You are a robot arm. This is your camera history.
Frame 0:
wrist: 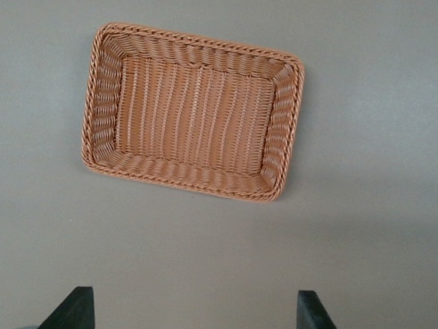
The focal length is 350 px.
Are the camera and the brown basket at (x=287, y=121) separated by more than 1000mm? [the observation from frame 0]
Nope
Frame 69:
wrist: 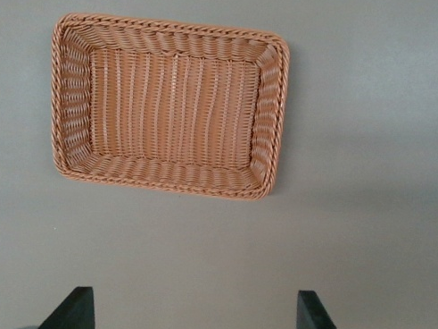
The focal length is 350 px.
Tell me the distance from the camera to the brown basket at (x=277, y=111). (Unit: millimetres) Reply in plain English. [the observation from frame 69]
The z-distance from the camera to the brown basket at (x=277, y=111) is 508mm.
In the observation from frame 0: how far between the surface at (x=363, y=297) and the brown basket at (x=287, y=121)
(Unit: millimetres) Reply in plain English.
Between the surface at (x=363, y=297) and the brown basket at (x=287, y=121), the distance is 374mm.
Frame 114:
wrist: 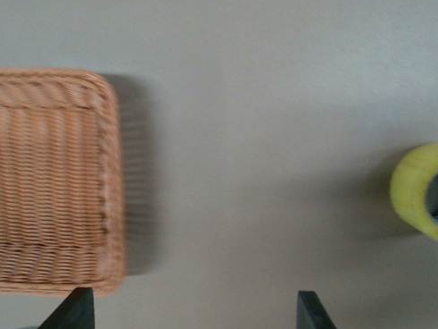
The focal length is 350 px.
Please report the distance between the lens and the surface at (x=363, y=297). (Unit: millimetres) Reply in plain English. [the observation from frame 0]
Seen from the camera, the surface at (x=363, y=297) lies at a depth of 653mm.
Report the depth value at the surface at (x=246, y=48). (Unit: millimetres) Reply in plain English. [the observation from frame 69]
Along the camera's viewing axis, the surface at (x=246, y=48) is 523mm out.
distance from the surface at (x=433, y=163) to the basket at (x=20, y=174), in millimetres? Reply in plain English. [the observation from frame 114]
The surface at (x=433, y=163) and the basket at (x=20, y=174) sit about 474mm from each other.
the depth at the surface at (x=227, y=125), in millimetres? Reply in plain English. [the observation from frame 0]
Measured from the camera, the surface at (x=227, y=125) is 627mm away.
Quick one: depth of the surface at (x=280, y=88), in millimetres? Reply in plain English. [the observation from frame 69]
Measured from the camera, the surface at (x=280, y=88) is 503mm away.
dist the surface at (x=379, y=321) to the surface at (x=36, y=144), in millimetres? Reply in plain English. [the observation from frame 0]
In the real scene, the surface at (x=379, y=321) and the surface at (x=36, y=144) are separated by 735mm, point to point.
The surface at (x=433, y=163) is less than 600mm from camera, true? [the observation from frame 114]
Yep
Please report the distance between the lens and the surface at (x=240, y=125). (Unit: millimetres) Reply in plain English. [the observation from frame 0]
The surface at (x=240, y=125) sits 626mm from the camera.
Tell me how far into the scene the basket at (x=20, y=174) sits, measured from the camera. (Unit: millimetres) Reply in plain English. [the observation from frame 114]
Relative to the camera, the basket at (x=20, y=174) sits at a depth of 421mm.
